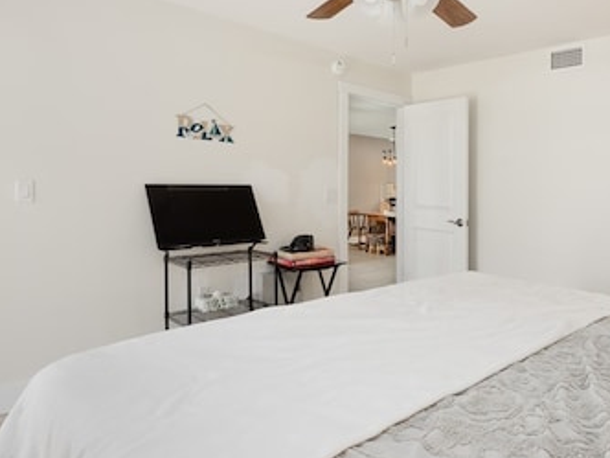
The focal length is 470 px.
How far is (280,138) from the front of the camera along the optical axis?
383 centimetres

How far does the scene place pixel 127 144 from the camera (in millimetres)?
3166

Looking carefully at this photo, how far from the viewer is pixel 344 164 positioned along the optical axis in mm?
4213

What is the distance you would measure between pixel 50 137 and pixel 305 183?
5.94 ft

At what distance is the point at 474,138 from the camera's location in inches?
166

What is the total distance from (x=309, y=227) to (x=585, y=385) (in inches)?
116

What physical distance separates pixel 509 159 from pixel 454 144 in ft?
1.69

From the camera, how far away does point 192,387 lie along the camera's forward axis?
131 cm

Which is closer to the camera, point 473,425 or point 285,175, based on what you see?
point 473,425

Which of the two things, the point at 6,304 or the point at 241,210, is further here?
the point at 241,210

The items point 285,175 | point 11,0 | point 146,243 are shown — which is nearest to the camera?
point 11,0

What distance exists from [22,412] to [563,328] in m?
1.74

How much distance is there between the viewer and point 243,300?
3617 millimetres

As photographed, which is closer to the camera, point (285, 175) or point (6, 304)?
point (6, 304)

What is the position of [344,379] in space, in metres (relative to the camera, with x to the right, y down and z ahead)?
(0.12, 0.42, 1.32)

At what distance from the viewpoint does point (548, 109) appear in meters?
3.64

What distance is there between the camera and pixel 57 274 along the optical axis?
9.83 ft

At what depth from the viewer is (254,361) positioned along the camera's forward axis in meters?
1.48

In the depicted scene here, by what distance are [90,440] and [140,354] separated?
1.52 feet

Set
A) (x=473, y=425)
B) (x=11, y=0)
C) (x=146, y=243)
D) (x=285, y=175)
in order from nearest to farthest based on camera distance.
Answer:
(x=473, y=425), (x=11, y=0), (x=146, y=243), (x=285, y=175)

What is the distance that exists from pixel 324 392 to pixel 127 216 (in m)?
2.32

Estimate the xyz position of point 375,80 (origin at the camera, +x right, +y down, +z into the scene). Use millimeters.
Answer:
(715, -1447, 4407)

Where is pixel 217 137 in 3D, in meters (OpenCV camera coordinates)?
(-0.59, -0.68, 3.52)
